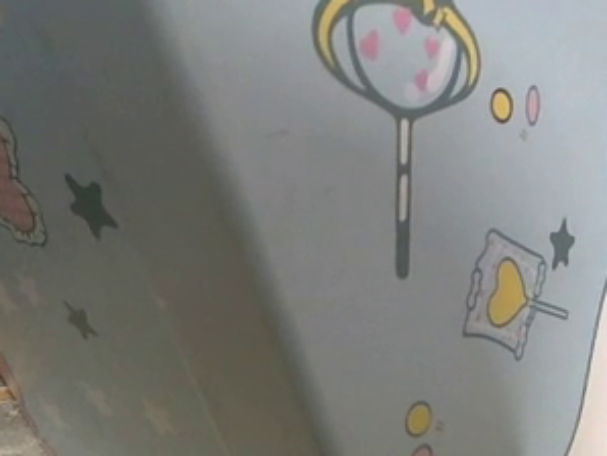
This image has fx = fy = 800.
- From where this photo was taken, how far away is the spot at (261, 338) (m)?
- The camera is 0.061 m from the spot at (261, 338).
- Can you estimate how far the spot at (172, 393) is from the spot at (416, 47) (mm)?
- I get 40 mm.
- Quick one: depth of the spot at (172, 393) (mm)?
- Close to 77 mm.
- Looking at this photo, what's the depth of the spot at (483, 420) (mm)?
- 80 mm, roughly.
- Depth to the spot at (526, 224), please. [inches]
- I'd estimate 3.2 in.
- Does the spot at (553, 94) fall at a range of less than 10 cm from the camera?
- Yes.
